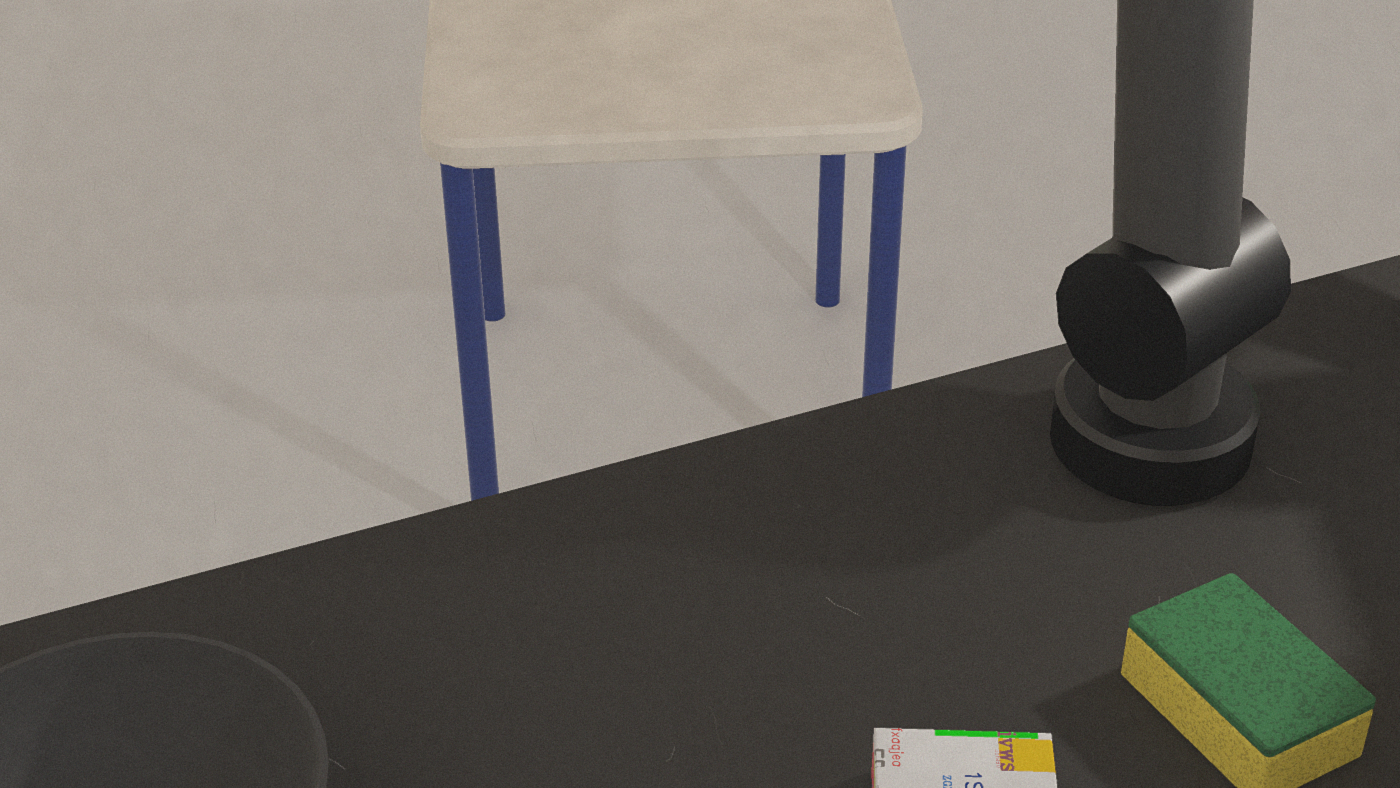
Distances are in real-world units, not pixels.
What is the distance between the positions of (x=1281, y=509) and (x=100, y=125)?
2052mm

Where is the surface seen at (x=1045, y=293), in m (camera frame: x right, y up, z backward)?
(0.395, 0.115, -2.452)

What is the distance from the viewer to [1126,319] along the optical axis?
1011 mm

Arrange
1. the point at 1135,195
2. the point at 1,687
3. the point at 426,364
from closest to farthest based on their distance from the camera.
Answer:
1. the point at 1,687
2. the point at 1135,195
3. the point at 426,364

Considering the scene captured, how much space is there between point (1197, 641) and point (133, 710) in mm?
458

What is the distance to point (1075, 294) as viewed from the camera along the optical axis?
1.029m

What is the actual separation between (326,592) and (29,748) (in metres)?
0.165

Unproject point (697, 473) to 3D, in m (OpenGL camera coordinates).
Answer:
(-0.001, -0.040, -1.082)

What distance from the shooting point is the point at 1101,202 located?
2606mm

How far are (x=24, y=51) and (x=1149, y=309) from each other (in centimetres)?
227.8

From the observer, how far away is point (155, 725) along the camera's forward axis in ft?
2.994

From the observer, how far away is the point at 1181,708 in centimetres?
92.9

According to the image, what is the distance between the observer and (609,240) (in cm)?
254.5

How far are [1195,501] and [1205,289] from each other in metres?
0.118

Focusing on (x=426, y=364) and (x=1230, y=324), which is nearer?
(x=1230, y=324)

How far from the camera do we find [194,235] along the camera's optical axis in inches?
100.75

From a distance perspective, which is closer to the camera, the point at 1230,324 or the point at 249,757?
the point at 249,757

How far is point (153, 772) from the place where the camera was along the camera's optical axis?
909mm

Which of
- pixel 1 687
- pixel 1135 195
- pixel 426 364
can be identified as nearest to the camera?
pixel 1 687

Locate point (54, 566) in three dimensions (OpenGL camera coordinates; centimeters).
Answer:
(-62.9, -16.8, -209.0)

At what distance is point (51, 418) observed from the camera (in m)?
2.277
